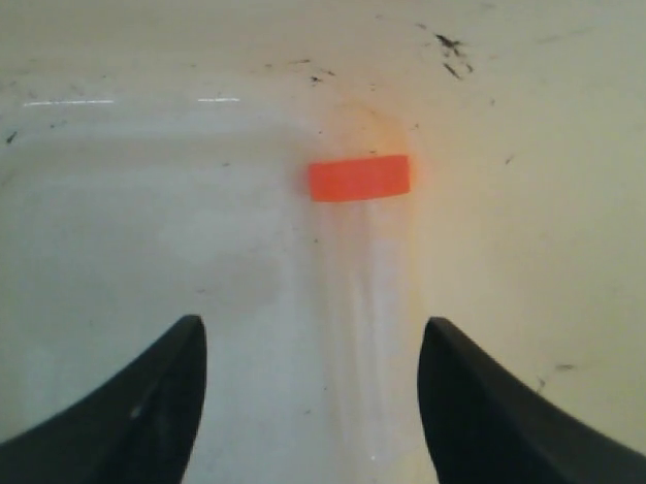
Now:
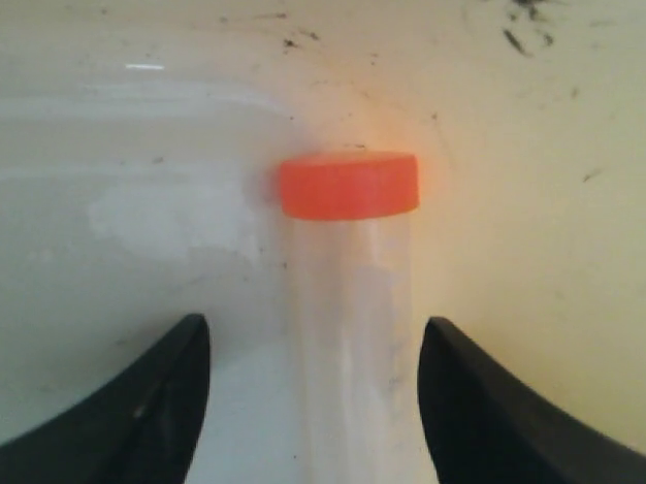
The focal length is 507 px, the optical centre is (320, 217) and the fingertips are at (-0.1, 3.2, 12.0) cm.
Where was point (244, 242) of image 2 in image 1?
[284, 222]
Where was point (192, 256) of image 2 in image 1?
[249, 233]
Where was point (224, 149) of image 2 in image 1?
[272, 157]
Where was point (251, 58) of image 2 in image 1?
[289, 91]
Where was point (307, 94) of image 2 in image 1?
[330, 115]
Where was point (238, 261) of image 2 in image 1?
[283, 235]
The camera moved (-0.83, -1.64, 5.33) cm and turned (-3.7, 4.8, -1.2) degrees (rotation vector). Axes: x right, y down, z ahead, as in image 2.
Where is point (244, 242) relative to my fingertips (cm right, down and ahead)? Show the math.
Same point in image 1: (284, 222)
Lens distortion: small
Without the rotation = (284, 222) rotated by (3.7, -4.8, 1.2) degrees = (241, 188)
Parallax in y = 188 − 242 = -54 px
Pixels from centre = 188 − 217 = -29 px
Depth = (focal length × move down − pixels from centre × move ahead) / parallax = (507 × (-1.64) − (-29) × 5.33) / (-54) = (-831.48 − (-154.57)) / (-54) = -676.91 / (-54) = 12.5 cm
Right of the camera = (x − centre x) × depth / focal length = (244 − 320) × 12.5 / 507 = -1.9 cm
Down from the camera = (y − centre y) × depth / focal length = (242 − 217) × 12.5 / 507 = 0.6 cm
Offset = (right, down, depth) − fingertips = (-1.9, 0.6, 12.5) − (-0.1, 3.2, 12.0) = (-1.8, -2.6, 0.5) cm
If I closed now, would that point be between the fingertips? no
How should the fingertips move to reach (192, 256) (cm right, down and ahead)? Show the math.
Same point in image 1: (249, 233)
Lens distortion: small
Without the rotation = (249, 233) rotated by (3.7, -4.8, 1.2) degrees = (205, 198)
Parallax in y = 198 − 256 = -58 px
Pixels from centre = 198 − 217 = -19 px
Depth = (focal length × move down − pixels from centre × move ahead) / parallax = (507 × (-1.64) − (-19) × 5.33) / (-58) = (-831.48 − (-101.27)) / (-58) = -730.21 / (-58) = 12.6 cm
Right of the camera = (x − centre x) × depth / focal length = (192 − 320) × 12.6 / 507 = -3.2 cm
Down from the camera = (y − centre y) × depth / focal length = (256 − 217) × 12.6 / 507 = 1.0 cm
Offset = (right, down, depth) − fingertips = (-3.2, 1.0, 12.6) − (-0.1, 3.2, 12.0) = (-3.1, -2.2, 0.6) cm
If I closed now, would that point be between the fingertips? maybe
